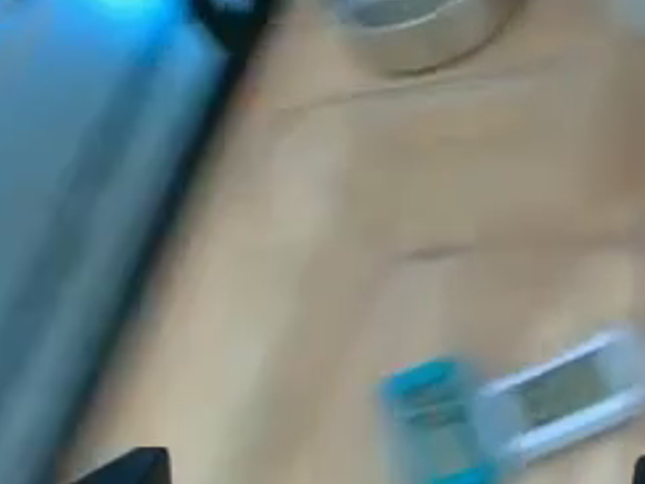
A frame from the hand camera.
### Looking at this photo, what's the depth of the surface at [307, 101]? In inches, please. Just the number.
21.5

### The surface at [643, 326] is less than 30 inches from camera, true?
yes

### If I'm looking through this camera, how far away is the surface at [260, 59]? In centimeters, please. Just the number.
59.2

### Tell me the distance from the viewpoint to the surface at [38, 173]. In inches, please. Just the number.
88.2

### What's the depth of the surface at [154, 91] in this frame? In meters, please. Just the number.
2.188

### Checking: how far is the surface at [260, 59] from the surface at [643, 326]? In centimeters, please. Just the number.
33.0

